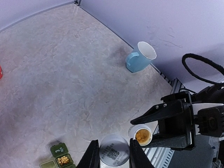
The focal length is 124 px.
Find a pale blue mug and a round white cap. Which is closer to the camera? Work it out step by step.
Pale blue mug: pixel (139, 57), depth ≈ 40.2 cm
Round white cap: pixel (114, 150), depth ≈ 8.7 cm
Depths: 8.7 < 40.2
Answer: round white cap
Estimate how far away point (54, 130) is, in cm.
28.8
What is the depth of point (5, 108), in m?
0.250
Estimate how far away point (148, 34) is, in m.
0.560
